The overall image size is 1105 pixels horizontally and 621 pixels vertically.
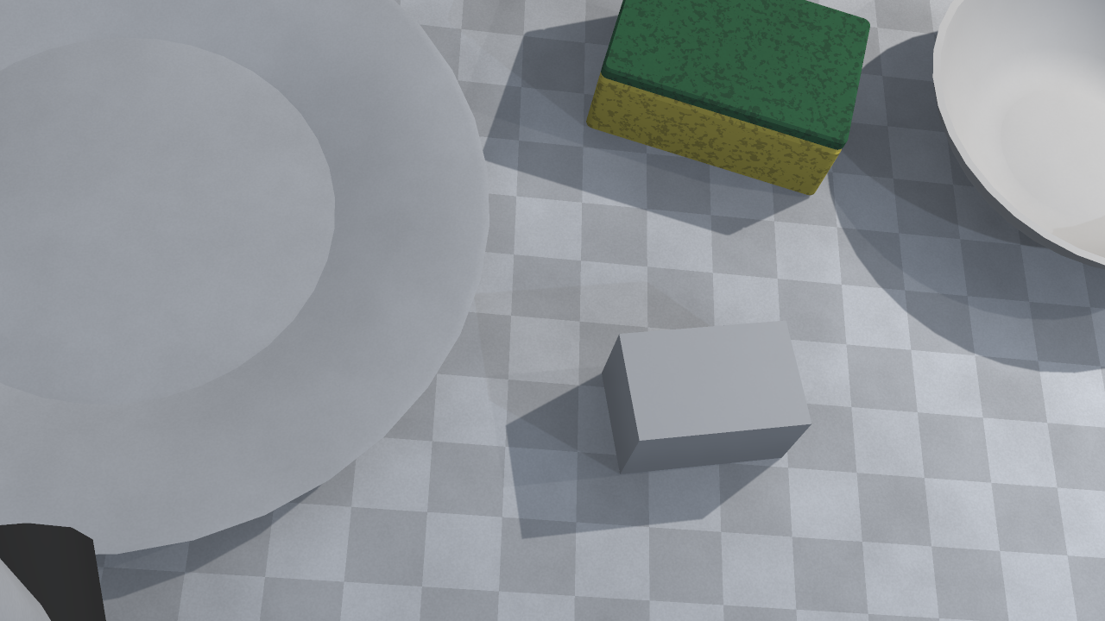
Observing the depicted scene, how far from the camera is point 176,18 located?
1.612ft

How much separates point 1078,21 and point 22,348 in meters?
0.428

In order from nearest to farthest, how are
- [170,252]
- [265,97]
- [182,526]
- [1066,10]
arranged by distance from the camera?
[182,526], [170,252], [265,97], [1066,10]

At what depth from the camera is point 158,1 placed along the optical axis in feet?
1.613

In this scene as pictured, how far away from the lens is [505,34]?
1.702 feet

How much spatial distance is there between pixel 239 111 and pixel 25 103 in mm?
75

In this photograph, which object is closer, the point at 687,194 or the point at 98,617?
the point at 98,617

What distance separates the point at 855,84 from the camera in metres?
0.483

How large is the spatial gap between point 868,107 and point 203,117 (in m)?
0.259

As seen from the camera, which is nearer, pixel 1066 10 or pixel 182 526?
pixel 182 526

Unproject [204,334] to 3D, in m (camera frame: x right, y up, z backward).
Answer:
(-0.117, -0.008, -0.441)

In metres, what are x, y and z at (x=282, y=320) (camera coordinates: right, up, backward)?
(-0.092, -0.003, -0.447)

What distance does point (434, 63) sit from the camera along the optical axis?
1.594ft

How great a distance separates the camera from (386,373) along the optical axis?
432 mm

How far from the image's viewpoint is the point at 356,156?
476 mm

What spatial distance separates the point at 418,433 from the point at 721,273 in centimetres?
12.8

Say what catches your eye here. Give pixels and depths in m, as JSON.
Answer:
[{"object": "block", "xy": [704, 396], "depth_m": 0.425}]

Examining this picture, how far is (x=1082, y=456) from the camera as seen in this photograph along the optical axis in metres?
0.473
